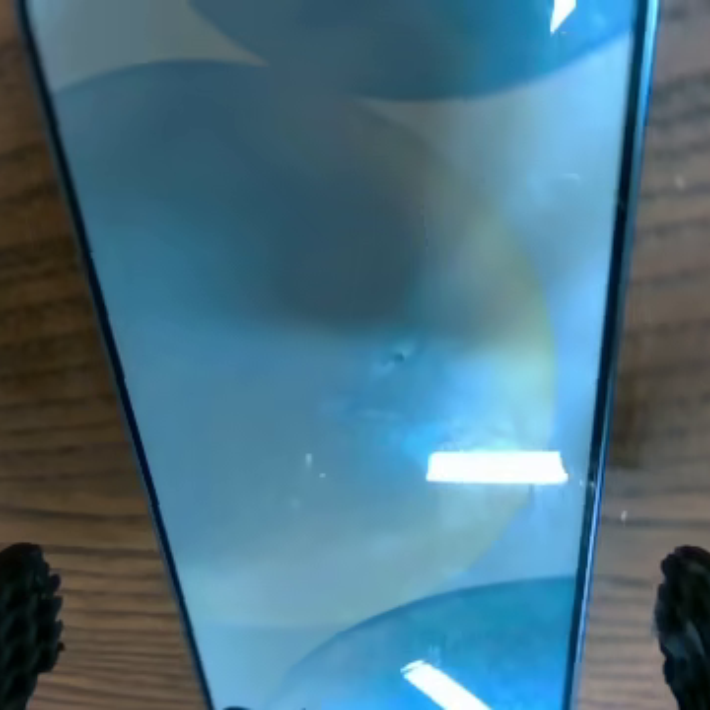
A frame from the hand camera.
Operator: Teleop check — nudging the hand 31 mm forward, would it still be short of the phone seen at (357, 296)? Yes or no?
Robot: No
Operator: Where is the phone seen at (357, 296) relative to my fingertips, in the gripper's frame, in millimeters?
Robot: 4 mm right, 40 mm up and 14 mm forward
